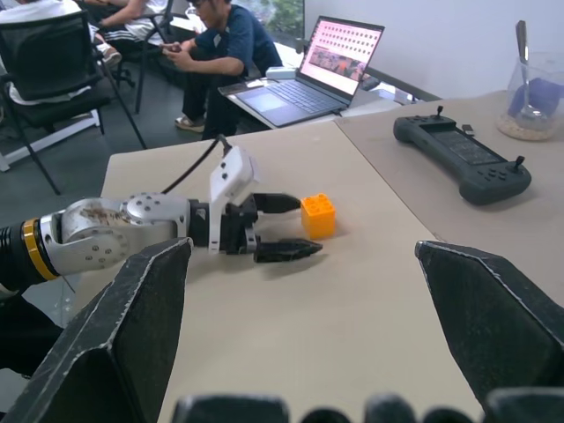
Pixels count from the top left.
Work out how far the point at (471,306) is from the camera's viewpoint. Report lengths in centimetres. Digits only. 7.8
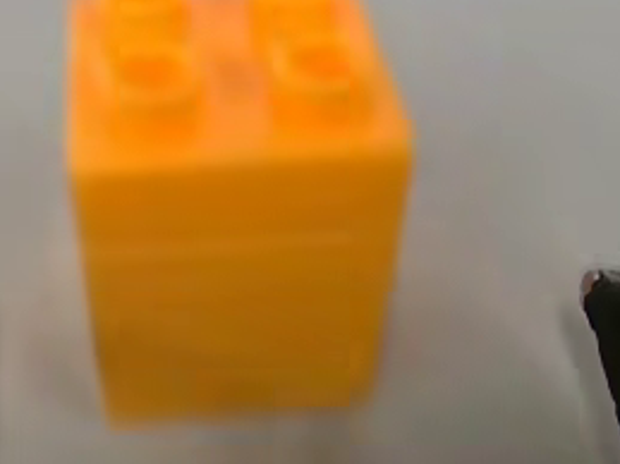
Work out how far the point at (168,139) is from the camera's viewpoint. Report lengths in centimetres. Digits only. 8.5
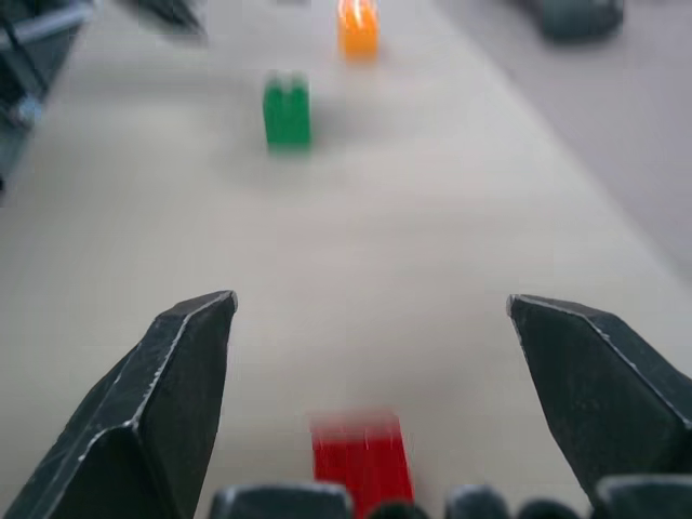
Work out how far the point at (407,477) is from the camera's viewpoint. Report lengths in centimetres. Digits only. 12.8
